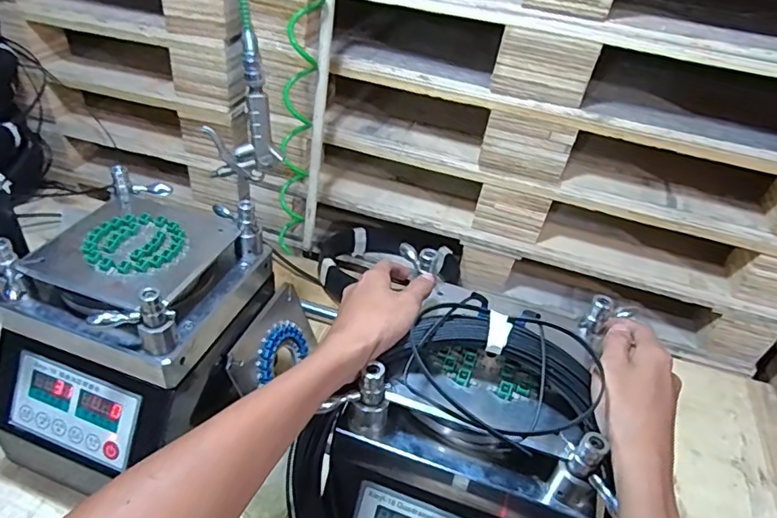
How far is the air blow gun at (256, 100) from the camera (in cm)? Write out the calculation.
Endpoints: (242, 31), (272, 169)
Actual span ≈ 17.1 cm
Apparent span = sqrt((272 - 242)^2 + (169 - 31)^2) = 141 px
Focal length ≈ 530 px
Depth = focal length * actual span / apparent span = 530 * 17.1 / 141 = 64.3 cm
